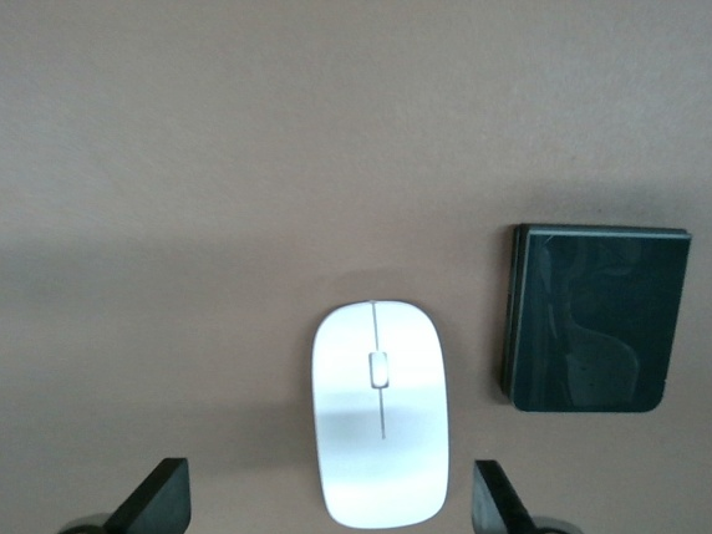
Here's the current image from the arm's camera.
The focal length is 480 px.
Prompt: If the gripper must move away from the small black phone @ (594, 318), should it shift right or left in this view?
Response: left

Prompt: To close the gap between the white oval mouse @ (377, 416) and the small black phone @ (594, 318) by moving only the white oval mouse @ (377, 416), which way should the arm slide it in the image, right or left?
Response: right

